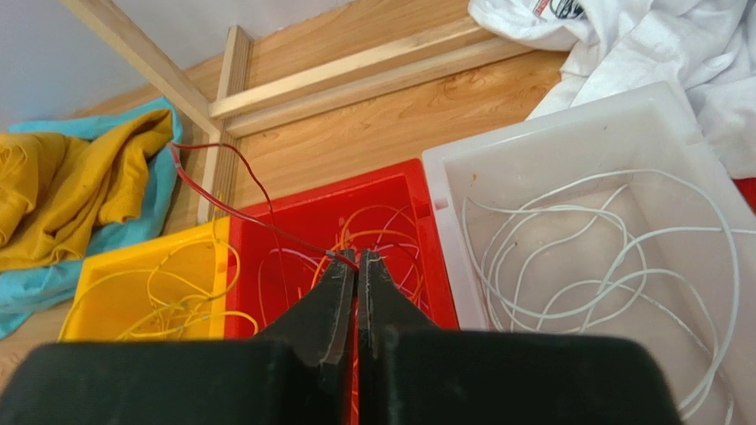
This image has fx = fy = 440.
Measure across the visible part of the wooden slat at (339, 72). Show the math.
Real size ≈ 23.2 cm
Edge pixels: (211, 114), (480, 27)
Size in pixels = √((480 - 211)² + (114 - 27)²) = 283 px
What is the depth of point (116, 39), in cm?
30.5
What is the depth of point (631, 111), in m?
0.209
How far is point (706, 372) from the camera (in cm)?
21.2
